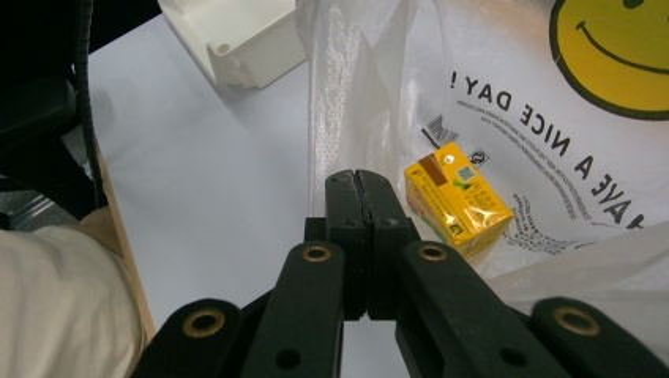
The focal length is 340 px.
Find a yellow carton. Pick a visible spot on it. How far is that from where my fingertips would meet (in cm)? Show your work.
Where the fingertips would meet: pixel (361, 208), depth ≈ 11.2 cm
Yellow carton: pixel (456, 202), depth ≈ 21.2 cm
Forward = object depth − fingertip depth = 21.2 − 11.2 = 10.0 cm
Right of the fingertips ≈ 6.7 cm
Down from the fingertips ≈ 0.2 cm
Distance = √(forward² + right² + down²) = √(10.0² + 6.7² + 0.2²) = 12.0 cm
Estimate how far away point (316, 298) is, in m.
0.060
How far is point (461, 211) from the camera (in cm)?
20.9
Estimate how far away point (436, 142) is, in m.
0.348
